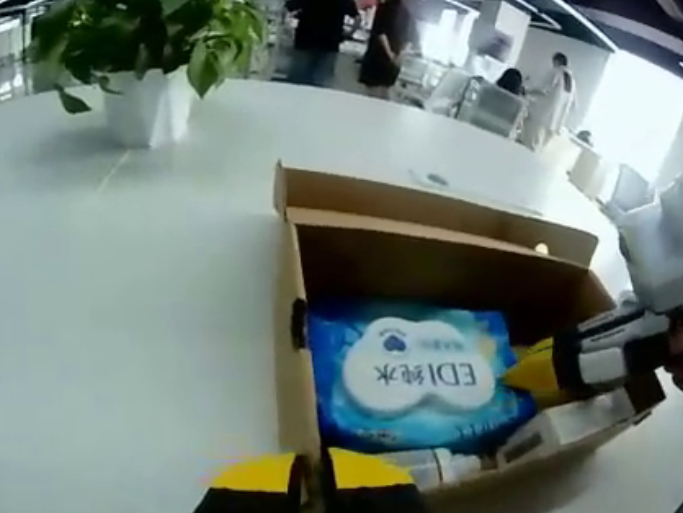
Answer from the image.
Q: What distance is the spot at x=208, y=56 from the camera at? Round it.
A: 35 cm
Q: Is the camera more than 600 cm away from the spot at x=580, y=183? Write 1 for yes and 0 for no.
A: 0
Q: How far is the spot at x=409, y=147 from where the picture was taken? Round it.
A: 67 cm
